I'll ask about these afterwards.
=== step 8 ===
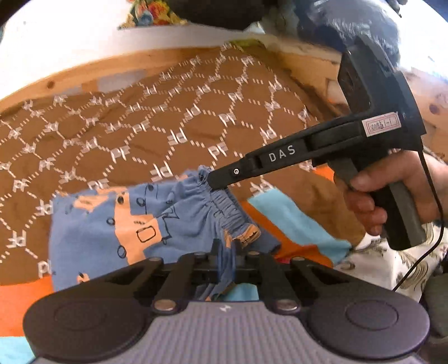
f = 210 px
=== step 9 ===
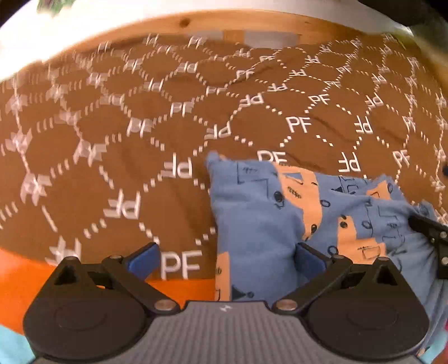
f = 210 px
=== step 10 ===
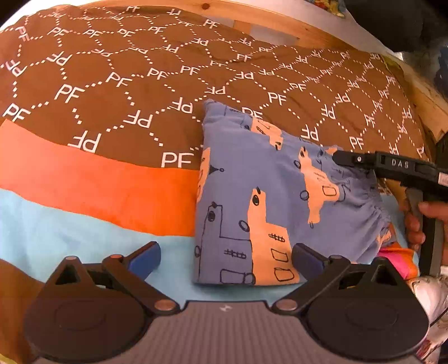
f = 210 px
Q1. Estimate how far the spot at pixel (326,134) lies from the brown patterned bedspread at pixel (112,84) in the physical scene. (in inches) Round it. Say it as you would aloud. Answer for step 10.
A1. Thirteen inches

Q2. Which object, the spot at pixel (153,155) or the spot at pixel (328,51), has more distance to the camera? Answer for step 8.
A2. The spot at pixel (328,51)

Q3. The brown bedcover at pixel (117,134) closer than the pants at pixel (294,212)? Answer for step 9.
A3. No

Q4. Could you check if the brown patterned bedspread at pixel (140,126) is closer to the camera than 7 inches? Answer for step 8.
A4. No

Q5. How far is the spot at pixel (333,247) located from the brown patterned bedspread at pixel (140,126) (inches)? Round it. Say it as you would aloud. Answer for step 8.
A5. Fourteen inches

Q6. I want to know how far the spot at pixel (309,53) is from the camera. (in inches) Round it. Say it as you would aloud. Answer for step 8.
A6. Nineteen inches

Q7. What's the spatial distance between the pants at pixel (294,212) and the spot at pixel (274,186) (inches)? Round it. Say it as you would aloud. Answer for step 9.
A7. One inch

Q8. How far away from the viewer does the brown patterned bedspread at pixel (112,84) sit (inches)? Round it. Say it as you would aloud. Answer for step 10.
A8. Eight inches

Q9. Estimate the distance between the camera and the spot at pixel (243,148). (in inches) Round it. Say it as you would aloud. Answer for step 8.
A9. Fourteen inches

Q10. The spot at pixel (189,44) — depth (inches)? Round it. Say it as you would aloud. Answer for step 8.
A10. Twenty-two inches

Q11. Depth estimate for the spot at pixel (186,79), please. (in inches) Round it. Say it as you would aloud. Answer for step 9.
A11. Twelve inches

